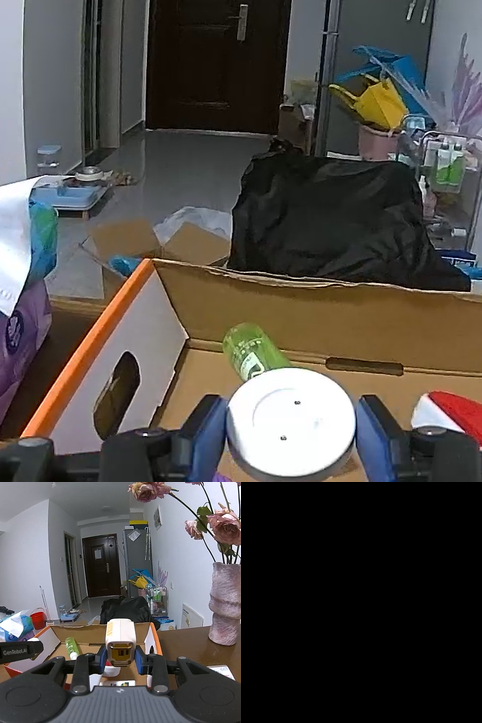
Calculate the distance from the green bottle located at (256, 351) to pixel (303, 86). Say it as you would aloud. Four hundred ten centimetres.
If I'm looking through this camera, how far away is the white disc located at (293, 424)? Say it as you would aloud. Fourteen centimetres.
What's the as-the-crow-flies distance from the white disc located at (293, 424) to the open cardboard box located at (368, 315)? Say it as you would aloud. Twenty-four centimetres.
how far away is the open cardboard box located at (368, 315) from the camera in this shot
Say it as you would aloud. Thirty-six centimetres.
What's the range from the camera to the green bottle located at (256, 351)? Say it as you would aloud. Thirty-four centimetres.
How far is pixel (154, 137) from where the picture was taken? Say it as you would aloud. Four hundred twenty-three centimetres.
